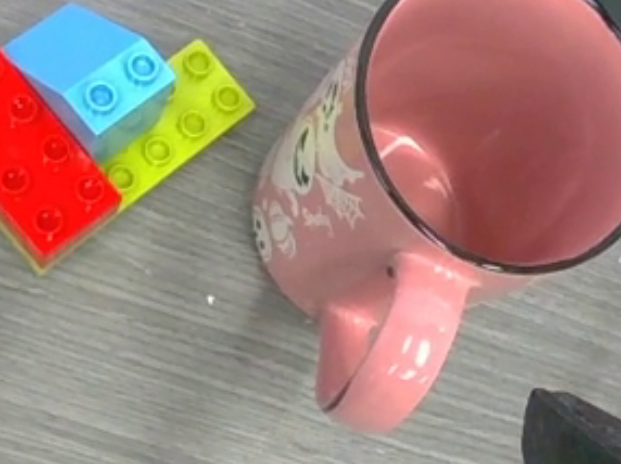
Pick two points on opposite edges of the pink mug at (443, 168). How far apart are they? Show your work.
True size ≈ 13.0 cm
Edge pixels: (291, 298), (614, 24)
Size in pixels = √((614 - 291)² + (298 - 24)²) = 424 px
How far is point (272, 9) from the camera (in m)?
0.360
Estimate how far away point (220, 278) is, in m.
0.335
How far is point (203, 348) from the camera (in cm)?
32.9
